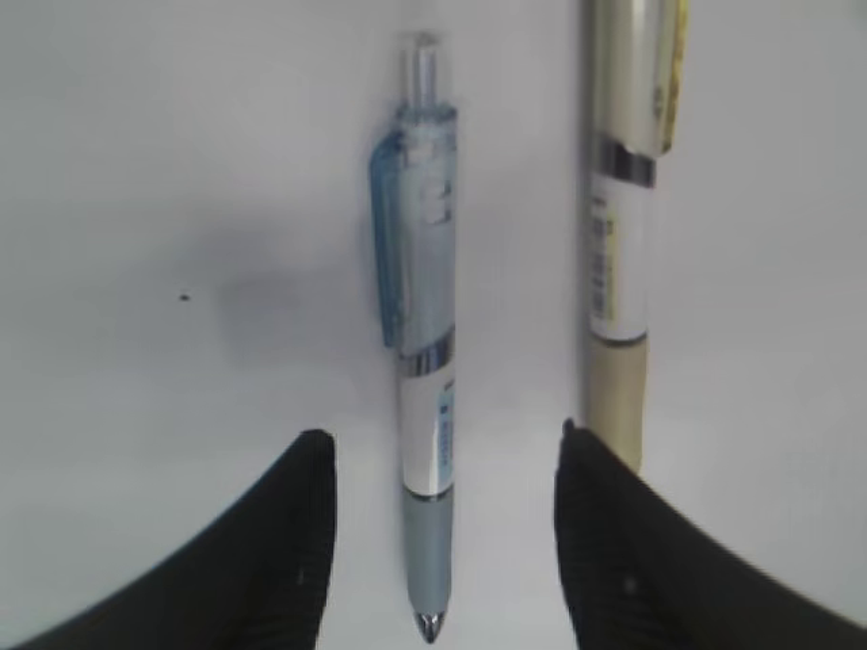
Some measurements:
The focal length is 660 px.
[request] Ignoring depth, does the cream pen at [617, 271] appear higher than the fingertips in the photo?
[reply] yes
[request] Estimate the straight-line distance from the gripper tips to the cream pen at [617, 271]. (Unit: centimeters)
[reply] about 5.0 cm
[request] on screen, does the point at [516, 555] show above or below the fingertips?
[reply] below
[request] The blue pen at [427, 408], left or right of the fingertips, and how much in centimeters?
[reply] left by 0.4 cm
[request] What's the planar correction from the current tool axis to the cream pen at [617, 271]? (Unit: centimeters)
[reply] right by 3.2 cm, up by 3.3 cm
